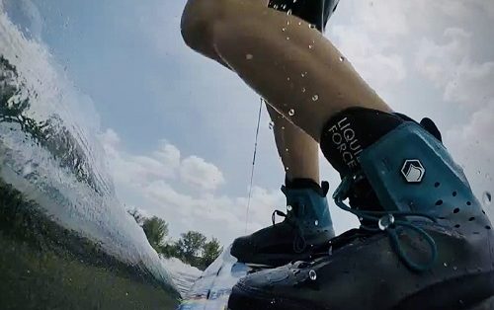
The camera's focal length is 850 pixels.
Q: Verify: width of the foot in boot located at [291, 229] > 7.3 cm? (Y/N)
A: Y
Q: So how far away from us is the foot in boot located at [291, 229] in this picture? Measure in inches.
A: The foot in boot located at [291, 229] sits about 85.3 in away.
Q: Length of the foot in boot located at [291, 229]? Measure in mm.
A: About 278 mm, I think.
